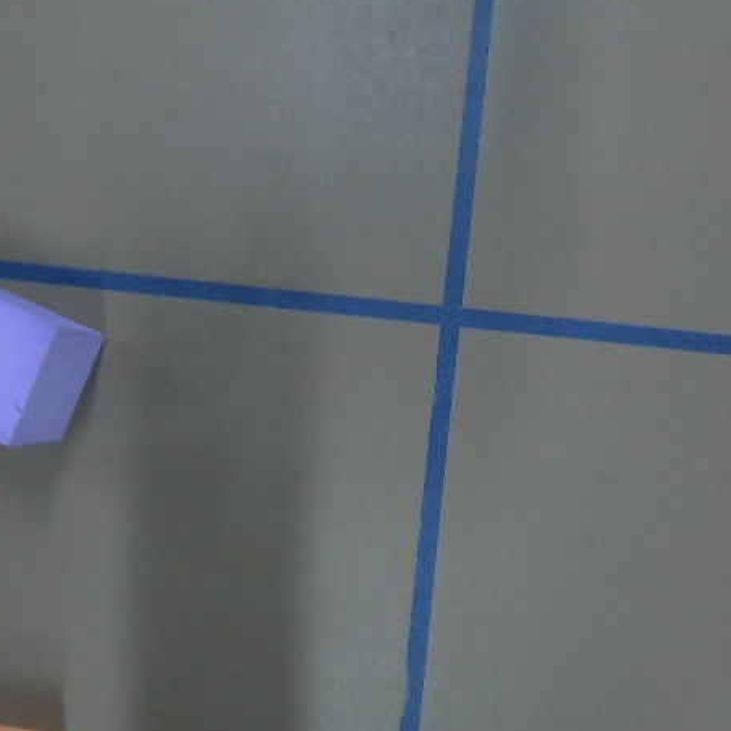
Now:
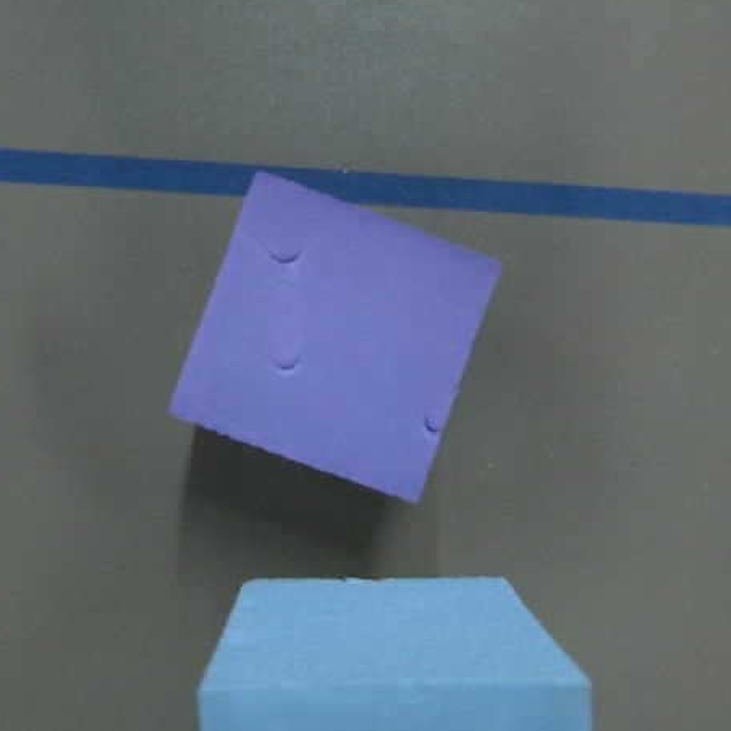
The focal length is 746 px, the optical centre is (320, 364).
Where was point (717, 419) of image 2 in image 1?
[261, 422]
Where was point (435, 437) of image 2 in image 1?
[20, 413]
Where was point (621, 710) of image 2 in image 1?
[194, 594]
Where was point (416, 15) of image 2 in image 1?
[97, 180]
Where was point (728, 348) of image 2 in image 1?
[270, 379]
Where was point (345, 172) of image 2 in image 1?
[52, 268]
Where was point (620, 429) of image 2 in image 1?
[202, 424]
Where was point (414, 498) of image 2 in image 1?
[7, 443]
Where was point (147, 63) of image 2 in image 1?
out of view
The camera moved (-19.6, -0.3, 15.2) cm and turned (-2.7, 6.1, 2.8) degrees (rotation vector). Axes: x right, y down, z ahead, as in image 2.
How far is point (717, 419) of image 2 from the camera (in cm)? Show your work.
In image 1: (261, 422)
Lens distortion: small
Corrected for the turn = (261, 422) rotated by (2.7, -6.1, -2.8) degrees = (182, 392)
Shift in x = 182 - 717 = -535 px
Pixels from centre = 182 - 320 = -138 px
Depth = (focal length * move right - pixels from centre * move ahead) / shift = (746 * (-19.6) - (-138) * 15.2) / (-535) = (-14621.6 - (-2097.6)) / (-535) = -12524 / (-535) = 23.4 cm
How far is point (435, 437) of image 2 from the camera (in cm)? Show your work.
In image 1: (20, 413)
Lens distortion: small
Corrected for the turn = (20, 413) rotated by (2.7, -6.1, -2.8) degrees = (-74, 397)
Shift in x = -74 - 435 = -509 px
Pixels from centre = -74 - 320 = -394 px
Depth = (focal length * move right - pixels from centre * move ahead) / shift = (746 * (-19.6) - (-394) * 15.2) / (-509) = (-14621.6 - (-5988.8)) / (-509) = -8632.8 / (-509) = 17.0 cm
